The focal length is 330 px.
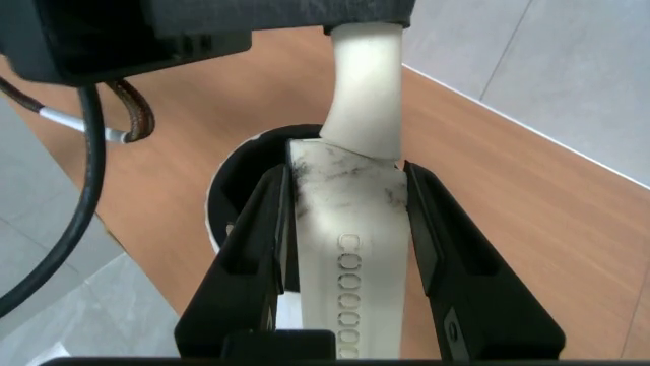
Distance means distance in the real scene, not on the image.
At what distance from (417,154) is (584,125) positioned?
0.278 metres

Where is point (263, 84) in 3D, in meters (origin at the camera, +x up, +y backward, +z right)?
(0.191, -0.663, -0.119)

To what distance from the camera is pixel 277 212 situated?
10.0cm

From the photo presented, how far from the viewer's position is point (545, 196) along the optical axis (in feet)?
1.684

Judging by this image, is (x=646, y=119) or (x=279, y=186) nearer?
(x=279, y=186)

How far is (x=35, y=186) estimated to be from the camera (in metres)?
0.865

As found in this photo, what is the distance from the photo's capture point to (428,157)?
0.549 m

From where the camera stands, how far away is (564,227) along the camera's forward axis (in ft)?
1.582

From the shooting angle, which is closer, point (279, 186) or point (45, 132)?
point (279, 186)

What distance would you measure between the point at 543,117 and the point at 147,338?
1.294 meters

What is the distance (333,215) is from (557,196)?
1.769 ft

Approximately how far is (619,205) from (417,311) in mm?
390

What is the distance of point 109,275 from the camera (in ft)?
4.099

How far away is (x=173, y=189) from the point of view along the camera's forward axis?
489 millimetres

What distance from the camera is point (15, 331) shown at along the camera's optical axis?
3.752 feet

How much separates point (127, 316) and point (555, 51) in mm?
1411

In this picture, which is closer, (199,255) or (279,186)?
(279,186)

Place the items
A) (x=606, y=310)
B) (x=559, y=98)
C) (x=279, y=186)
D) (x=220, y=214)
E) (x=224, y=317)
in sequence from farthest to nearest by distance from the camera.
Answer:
1. (x=559, y=98)
2. (x=606, y=310)
3. (x=220, y=214)
4. (x=279, y=186)
5. (x=224, y=317)

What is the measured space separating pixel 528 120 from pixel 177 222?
616 millimetres

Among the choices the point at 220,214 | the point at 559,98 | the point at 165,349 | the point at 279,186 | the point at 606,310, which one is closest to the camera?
the point at 279,186

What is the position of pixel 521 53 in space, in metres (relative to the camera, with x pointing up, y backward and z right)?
(0.209, -0.543, 0.327)

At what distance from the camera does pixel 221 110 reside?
60.7cm

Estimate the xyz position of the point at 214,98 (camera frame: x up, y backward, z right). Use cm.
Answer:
(15.6, -63.0, -20.6)
